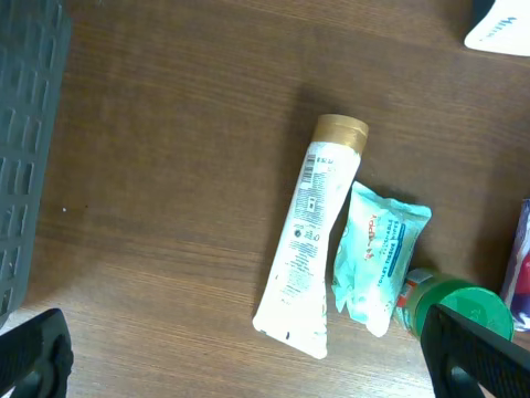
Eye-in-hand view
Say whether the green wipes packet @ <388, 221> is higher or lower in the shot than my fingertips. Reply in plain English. The green wipes packet @ <388, 221> is higher in the shot.
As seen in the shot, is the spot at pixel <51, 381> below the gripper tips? Yes.
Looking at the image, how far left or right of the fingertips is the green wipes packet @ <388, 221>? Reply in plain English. The lateral move that lines the hand up with the green wipes packet @ <388, 221> is 12.5 cm to the right.
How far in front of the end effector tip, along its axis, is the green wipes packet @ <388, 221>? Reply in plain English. The approach-axis offset between the TCP and the green wipes packet @ <388, 221> is 20.9 cm.
